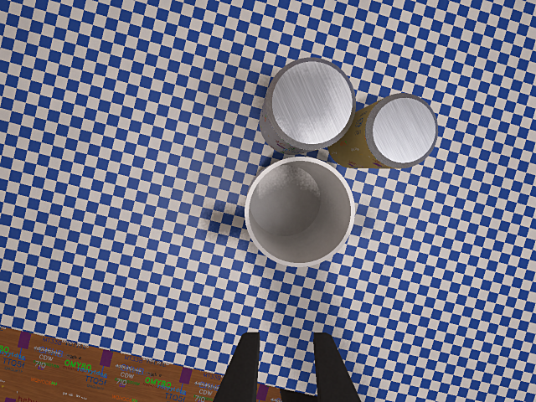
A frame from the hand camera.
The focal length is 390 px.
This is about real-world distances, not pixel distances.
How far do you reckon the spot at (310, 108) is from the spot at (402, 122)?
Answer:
6.5 centimetres
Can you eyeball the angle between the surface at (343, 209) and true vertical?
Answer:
1 deg
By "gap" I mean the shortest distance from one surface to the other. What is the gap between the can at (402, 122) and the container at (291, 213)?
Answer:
2.3 centimetres
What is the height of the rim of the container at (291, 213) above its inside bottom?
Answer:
10.6 centimetres
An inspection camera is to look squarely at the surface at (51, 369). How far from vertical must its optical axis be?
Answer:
0 deg
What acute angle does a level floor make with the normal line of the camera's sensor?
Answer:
84 deg
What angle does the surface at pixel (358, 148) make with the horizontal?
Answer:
90 deg
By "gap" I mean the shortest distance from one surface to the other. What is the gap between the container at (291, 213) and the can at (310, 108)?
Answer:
0.5 centimetres
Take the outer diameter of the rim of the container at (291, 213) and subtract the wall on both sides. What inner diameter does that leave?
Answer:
7.8 centimetres
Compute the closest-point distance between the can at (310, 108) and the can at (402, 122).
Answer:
0.6 centimetres
